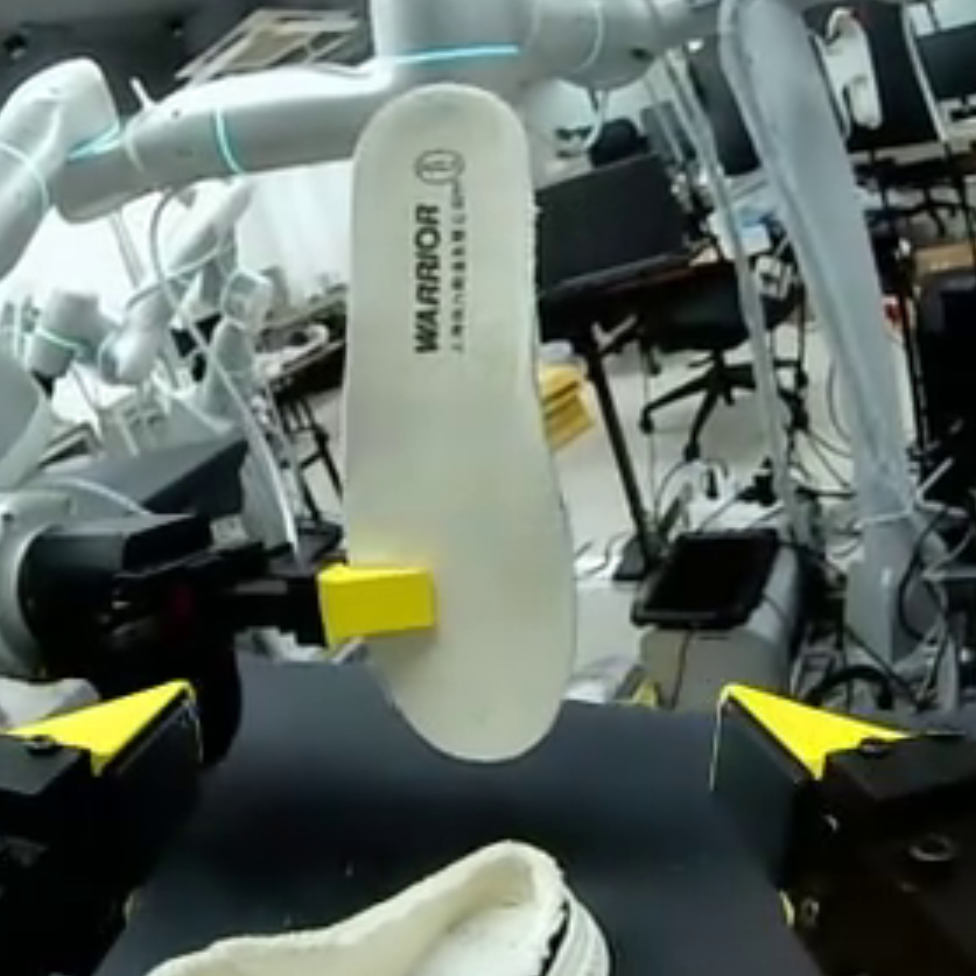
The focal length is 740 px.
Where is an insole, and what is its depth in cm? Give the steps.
Position in the image: (449, 463)
Endpoints: (346, 435), (541, 415)
Size in the image = √((541 − 346)² + (435 − 415)²) = 196 px
Actual size ≈ 7.1 cm
Depth = focal length × actual size ÷ size in the image = 740 × 7.1 ÷ 196 = 26.8 cm
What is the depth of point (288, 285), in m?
5.936
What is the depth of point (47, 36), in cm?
392.6
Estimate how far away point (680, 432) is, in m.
2.647
